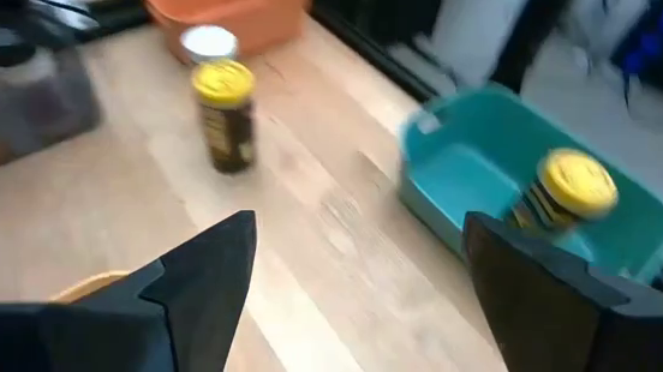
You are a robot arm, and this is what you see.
**Horizontally in the photo, is the path from the black lid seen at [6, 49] to the teal bin seen at [479, 138] to the right or to the left?
A: left B: right**
B

**Looking at the picture, are the fingertips to the right or to the left of the yellow-lidded jar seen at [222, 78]?
A: right B: left**
A

